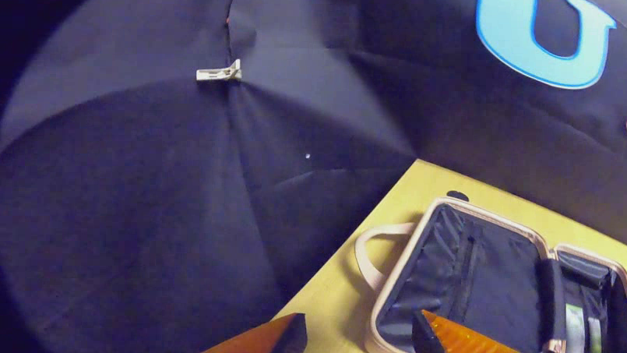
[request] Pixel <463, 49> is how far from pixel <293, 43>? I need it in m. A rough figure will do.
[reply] about 0.35m
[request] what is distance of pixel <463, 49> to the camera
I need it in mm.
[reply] about 371mm
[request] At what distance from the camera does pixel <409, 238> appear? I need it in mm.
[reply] about 369mm
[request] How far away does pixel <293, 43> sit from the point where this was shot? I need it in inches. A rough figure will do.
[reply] about 19in
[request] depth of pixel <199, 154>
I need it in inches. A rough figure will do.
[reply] about 18in
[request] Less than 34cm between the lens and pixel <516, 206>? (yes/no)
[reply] no
